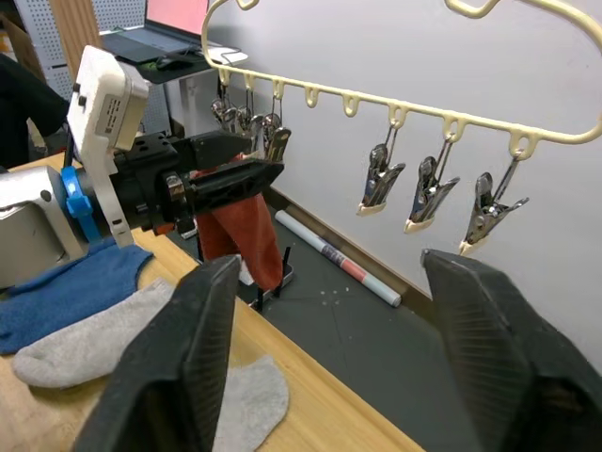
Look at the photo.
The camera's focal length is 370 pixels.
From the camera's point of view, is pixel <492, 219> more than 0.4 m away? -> nope
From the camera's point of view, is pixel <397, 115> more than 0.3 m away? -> nope
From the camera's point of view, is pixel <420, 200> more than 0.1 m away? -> yep
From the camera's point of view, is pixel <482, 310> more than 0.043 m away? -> yep
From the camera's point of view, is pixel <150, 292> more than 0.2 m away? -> yep
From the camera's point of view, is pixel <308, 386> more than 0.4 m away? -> nope
